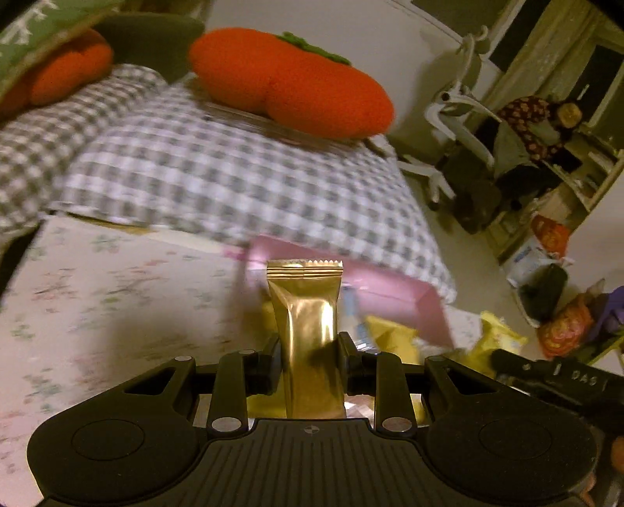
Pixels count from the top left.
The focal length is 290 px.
<question>What's the distance from my viewpoint to pixel [70, 200]?</question>
<answer>About 23.2 centimetres</answer>
<question>In terms of depth, which comes first from the camera: pixel [158, 492] or pixel [413, 360]?</question>
<answer>Pixel [158, 492]</answer>
<question>Can you tell me which is farther away, pixel [154, 143] or pixel [291, 481]?</question>
<answer>Pixel [154, 143]</answer>
<question>Range to pixel [448, 206]?</question>
<answer>About 171.4 centimetres</answer>
<question>What's the camera depth reading for pixel [285, 77]?</question>
<answer>About 31.6 centimetres</answer>
<question>how far is it pixel [158, 492] to pixel [291, 481]</question>
<answer>About 2.5 centimetres</answer>
